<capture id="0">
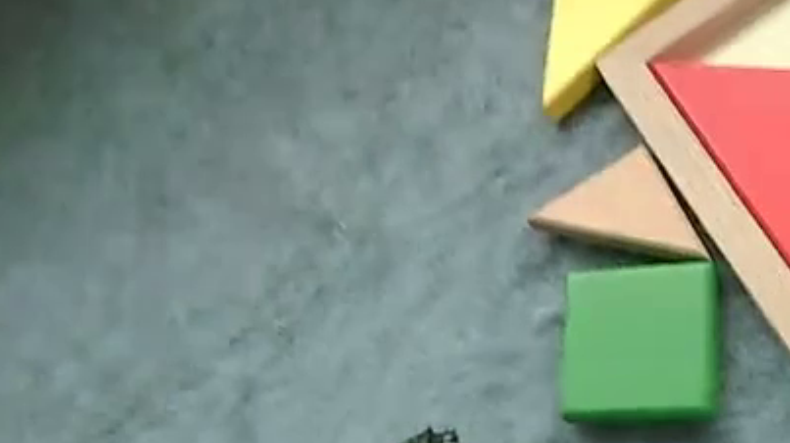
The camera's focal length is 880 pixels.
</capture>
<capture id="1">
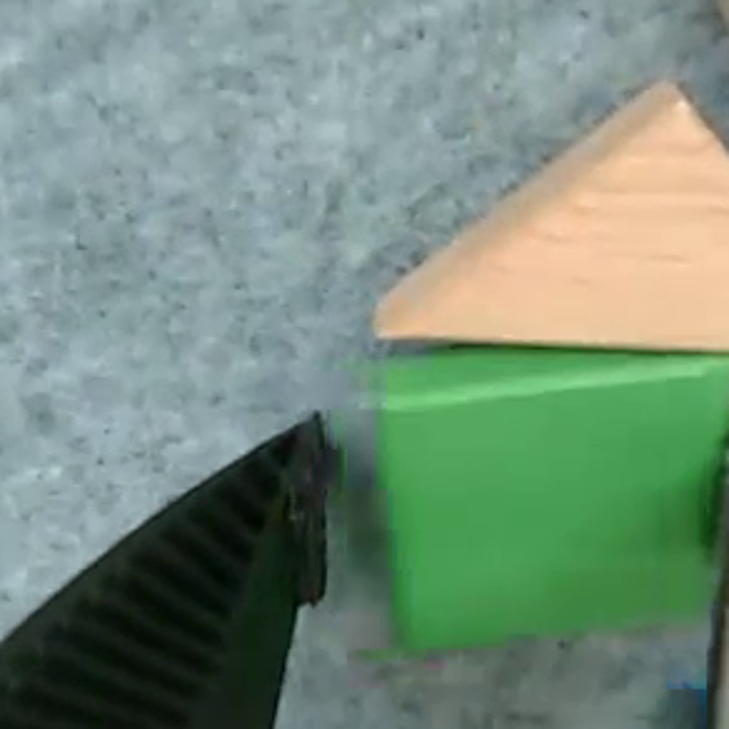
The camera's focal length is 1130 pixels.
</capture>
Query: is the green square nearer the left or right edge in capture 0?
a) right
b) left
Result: a) right
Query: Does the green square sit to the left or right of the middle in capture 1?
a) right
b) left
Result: a) right
